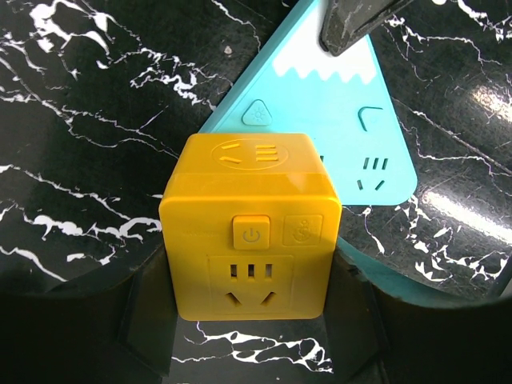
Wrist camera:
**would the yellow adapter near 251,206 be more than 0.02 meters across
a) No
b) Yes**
b

